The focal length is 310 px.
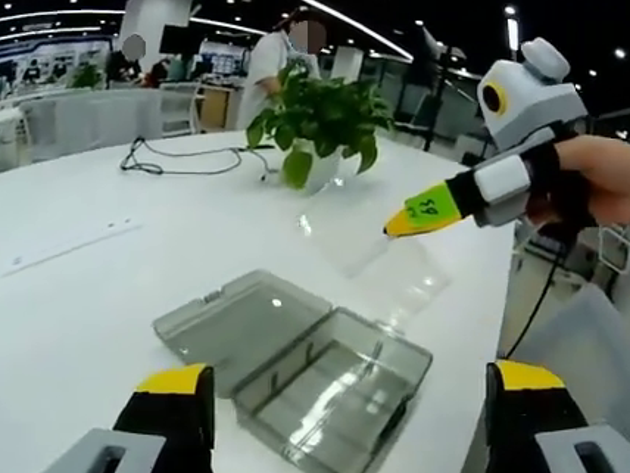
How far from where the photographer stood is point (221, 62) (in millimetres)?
4943

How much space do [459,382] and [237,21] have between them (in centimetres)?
621.1

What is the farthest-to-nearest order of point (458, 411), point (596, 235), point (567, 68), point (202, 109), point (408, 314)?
point (202, 109)
point (596, 235)
point (408, 314)
point (458, 411)
point (567, 68)

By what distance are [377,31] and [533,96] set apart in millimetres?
5524

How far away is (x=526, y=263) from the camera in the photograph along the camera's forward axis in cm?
234.3

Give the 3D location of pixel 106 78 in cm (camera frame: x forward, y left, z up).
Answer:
(270.3, 251.9, 181.1)

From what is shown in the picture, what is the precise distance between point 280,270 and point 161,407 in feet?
1.22

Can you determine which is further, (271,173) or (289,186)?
(271,173)

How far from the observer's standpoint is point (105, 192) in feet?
1.87

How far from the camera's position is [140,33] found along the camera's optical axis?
3651mm

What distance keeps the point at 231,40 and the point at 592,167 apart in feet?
20.23

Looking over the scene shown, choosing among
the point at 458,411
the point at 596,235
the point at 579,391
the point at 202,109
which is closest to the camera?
the point at 579,391

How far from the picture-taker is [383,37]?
4.46 meters

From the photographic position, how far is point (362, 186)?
87.7 centimetres

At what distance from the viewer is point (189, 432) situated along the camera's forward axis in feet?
0.23

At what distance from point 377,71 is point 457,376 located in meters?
5.46

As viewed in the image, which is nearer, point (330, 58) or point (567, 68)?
point (567, 68)

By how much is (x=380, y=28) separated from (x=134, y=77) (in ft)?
12.93

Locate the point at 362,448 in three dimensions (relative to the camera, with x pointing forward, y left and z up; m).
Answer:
(0.221, -0.036, -0.184)

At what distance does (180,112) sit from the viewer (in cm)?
266.0

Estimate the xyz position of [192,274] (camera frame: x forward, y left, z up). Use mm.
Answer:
(402, 169, -52)

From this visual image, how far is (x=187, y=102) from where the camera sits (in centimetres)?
267.2

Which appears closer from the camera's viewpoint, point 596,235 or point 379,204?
point 379,204
